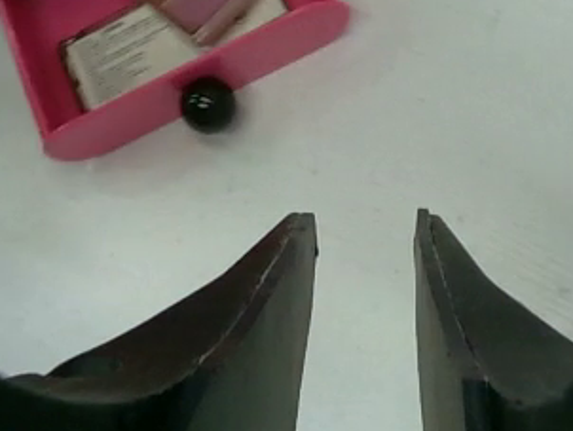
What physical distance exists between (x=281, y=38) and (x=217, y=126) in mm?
57

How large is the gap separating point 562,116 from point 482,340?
1.033ft

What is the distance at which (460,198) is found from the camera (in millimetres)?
374

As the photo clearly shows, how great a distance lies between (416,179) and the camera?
0.383 metres

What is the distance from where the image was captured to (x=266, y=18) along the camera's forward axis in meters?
0.406

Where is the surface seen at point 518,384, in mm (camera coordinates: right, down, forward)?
(22, 16, 69)

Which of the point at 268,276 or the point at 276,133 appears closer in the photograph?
the point at 268,276

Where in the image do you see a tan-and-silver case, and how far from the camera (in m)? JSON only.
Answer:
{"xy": [126, 54], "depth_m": 0.425}

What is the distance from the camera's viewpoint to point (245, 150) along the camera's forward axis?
16.33 inches

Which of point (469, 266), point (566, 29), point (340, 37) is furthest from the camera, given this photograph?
point (340, 37)

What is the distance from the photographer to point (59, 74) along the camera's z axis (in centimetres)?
43.7

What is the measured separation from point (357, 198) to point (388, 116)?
0.048 m

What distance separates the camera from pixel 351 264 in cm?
38.3

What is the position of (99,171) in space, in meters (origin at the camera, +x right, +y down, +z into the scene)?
(-0.104, -0.026, 0.437)

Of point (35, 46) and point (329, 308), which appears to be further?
point (35, 46)

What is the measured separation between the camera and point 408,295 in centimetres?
37.1

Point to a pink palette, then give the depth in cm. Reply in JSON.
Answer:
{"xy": [215, 0], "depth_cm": 40.4}

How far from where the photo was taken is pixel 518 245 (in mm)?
360

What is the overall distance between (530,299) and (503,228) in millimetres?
37
